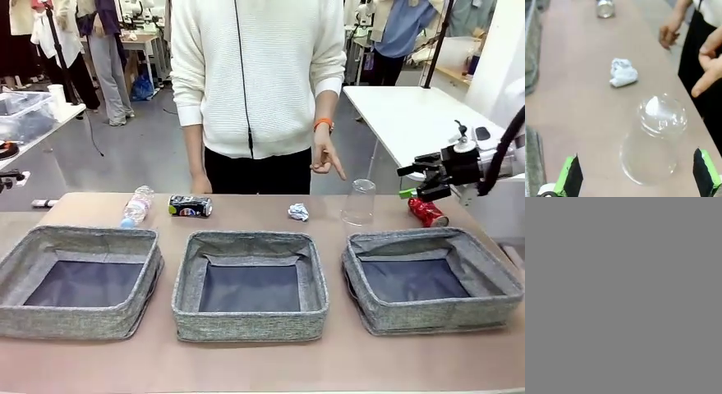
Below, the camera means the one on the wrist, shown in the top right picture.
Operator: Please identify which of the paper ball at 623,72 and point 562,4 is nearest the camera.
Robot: The paper ball at 623,72.
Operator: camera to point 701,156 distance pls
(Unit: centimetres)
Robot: 12.2 cm.
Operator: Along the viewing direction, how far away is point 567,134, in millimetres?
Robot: 317 mm.
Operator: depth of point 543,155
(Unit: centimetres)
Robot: 28.8 cm.
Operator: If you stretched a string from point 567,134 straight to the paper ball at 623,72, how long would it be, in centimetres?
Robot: 14.7 cm.
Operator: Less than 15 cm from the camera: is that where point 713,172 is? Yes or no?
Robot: Yes.
